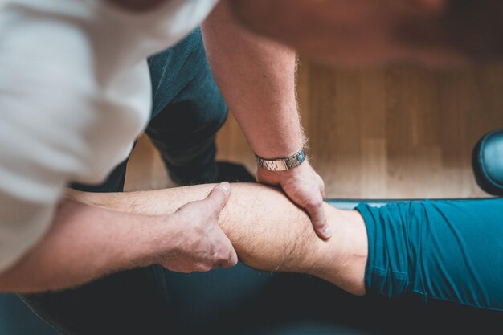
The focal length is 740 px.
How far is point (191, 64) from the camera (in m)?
1.022
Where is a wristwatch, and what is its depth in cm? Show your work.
Position in the image: (282, 161)
Edges: (259, 165), (305, 157)
Apparent size = sqrt((305 - 259)^2 + (165 - 157)^2) = 47 px
True size: about 6.5 cm
Distance = focal length * true size / apparent size = 740 * 6.5 / 47 = 102.3 cm
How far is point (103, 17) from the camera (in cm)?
64.2
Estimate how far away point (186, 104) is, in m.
1.064
